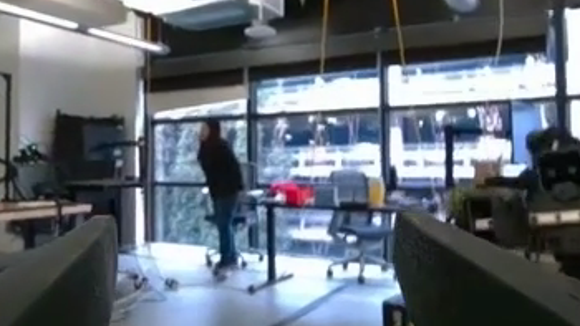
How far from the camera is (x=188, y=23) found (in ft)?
17.524

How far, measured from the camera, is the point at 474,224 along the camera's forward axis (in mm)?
613

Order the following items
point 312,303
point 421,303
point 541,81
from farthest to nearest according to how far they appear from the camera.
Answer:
point 541,81 > point 312,303 > point 421,303

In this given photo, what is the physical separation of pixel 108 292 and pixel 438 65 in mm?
5042

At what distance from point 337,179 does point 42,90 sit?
9.275 ft

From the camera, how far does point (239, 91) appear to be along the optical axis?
544.1 centimetres

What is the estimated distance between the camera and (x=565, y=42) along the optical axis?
14.747ft

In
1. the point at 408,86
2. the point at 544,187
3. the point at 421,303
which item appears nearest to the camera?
the point at 421,303

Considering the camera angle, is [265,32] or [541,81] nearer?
[541,81]

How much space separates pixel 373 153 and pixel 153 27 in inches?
104.02

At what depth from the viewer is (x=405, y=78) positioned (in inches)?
195.76

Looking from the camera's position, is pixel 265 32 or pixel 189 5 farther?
pixel 265 32

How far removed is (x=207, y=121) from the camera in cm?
534.5

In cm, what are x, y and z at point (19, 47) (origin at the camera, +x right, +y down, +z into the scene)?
(-241.9, -103.8, 445.0)

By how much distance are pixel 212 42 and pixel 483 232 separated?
17.167 feet

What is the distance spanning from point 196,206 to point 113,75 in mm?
1595

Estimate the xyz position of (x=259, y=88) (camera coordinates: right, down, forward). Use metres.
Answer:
(-0.325, -0.749, 5.394)

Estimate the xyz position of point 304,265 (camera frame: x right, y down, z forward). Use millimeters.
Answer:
(107, 963, 5176)

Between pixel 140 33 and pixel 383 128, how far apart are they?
2609 millimetres

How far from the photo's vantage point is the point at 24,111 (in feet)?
14.709

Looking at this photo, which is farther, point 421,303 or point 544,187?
point 544,187

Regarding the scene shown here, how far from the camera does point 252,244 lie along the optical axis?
5361 mm

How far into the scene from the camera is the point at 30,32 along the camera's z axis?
4.530 metres
